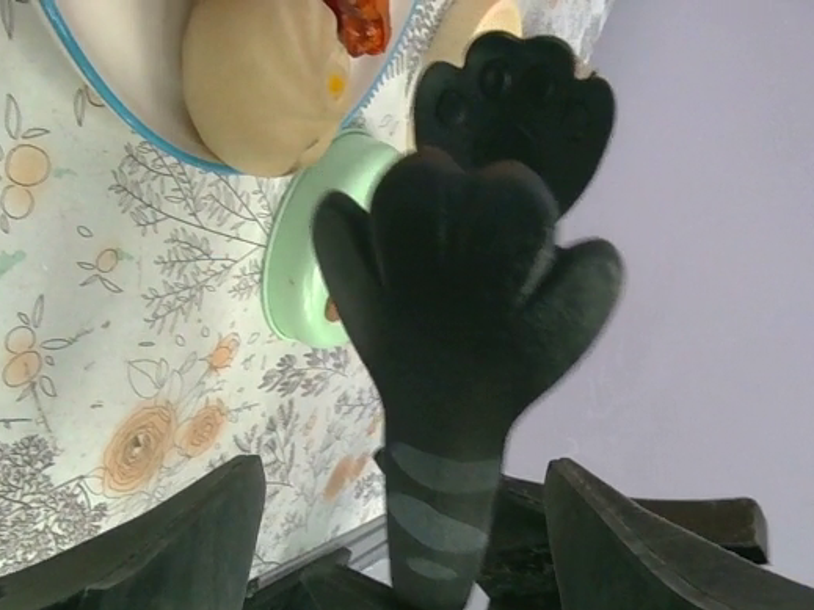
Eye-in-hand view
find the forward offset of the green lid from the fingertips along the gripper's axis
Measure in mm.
192 millimeters
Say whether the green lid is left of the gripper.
Yes
